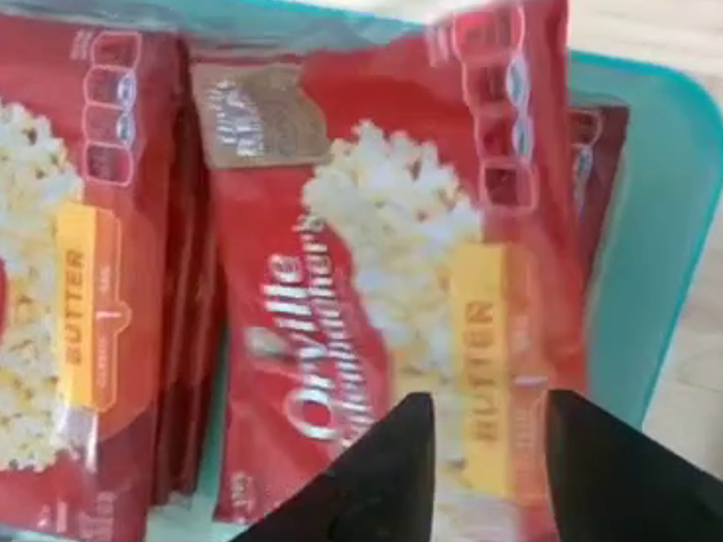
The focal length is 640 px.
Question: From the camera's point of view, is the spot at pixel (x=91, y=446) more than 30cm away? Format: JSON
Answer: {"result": false}

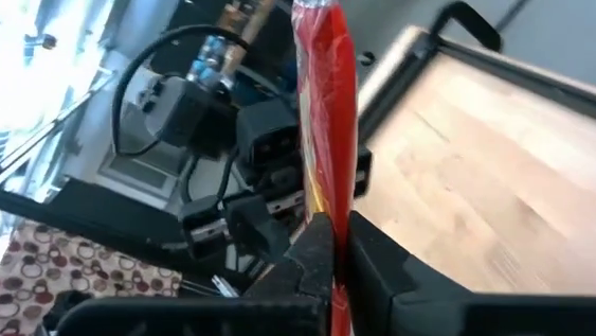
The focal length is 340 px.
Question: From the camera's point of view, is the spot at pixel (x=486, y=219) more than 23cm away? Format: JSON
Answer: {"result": true}

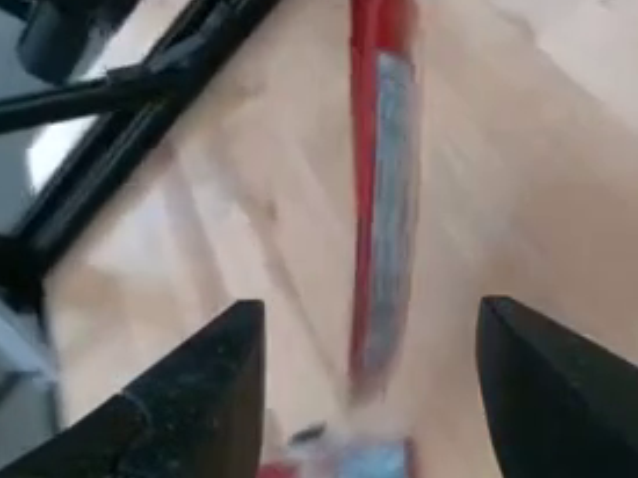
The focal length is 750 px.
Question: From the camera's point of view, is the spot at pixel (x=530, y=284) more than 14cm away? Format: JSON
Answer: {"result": true}

